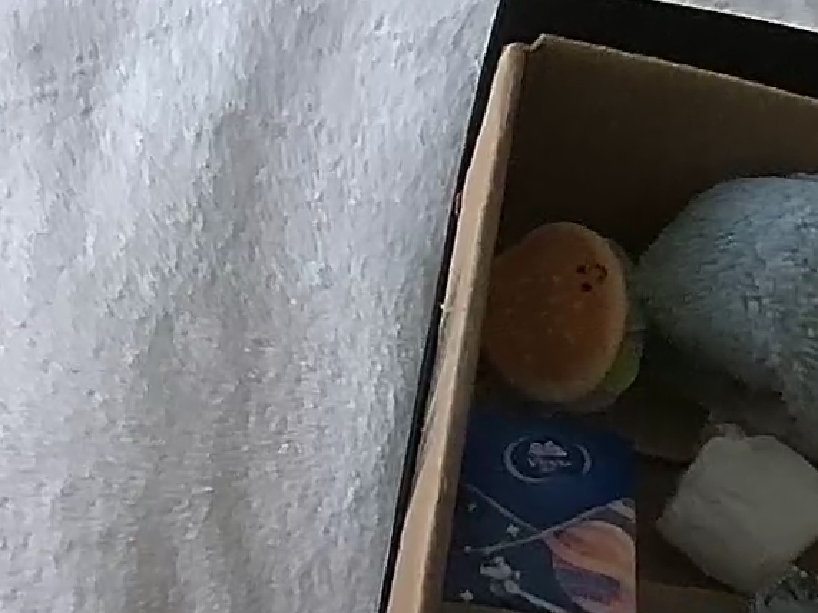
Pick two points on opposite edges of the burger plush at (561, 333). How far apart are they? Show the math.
Actual size: about 5.4 cm
Endpoints: (550, 407), (578, 225)
Size in pixels = sqrt((578 - 550)^2 + (407 - 225)^2) = 184 px
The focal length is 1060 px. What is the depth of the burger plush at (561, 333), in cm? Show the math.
Distance = focal length * actual size / size in pixels = 1060 * 5.4 / 184 = 31.1 cm
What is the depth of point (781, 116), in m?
0.289
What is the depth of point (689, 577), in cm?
29.6
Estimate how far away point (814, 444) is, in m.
0.297
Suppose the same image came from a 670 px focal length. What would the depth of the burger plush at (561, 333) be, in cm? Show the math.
Distance = focal length * actual size / size in pixels = 670 * 5.4 / 184 = 19.7 cm
